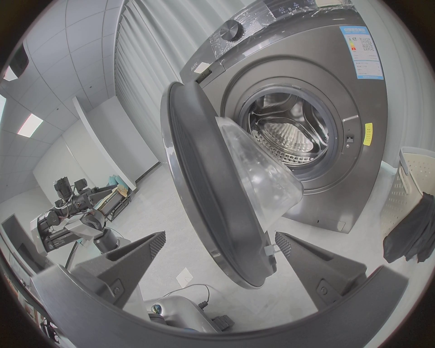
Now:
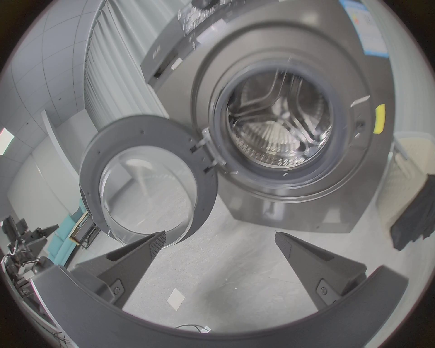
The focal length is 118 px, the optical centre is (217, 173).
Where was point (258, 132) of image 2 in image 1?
[278, 131]
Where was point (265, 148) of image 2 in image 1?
[282, 146]
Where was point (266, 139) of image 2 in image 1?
[285, 138]
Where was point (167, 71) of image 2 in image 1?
[204, 81]
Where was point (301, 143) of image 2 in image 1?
[315, 144]
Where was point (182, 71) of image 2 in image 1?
[215, 84]
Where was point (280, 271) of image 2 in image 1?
[279, 254]
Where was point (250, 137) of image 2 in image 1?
[271, 134]
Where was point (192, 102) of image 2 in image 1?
[222, 108]
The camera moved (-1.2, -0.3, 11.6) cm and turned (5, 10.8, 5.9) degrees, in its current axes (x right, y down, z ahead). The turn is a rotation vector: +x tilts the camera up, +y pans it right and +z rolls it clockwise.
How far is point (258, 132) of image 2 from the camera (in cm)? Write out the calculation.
In image 1: (278, 131)
Lens distortion: too large to triangulate
Depth by eye ≈ 54.8 cm
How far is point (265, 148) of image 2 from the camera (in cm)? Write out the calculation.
In image 1: (282, 146)
Lens distortion: too large to triangulate
Depth by eye ≈ 54.0 cm
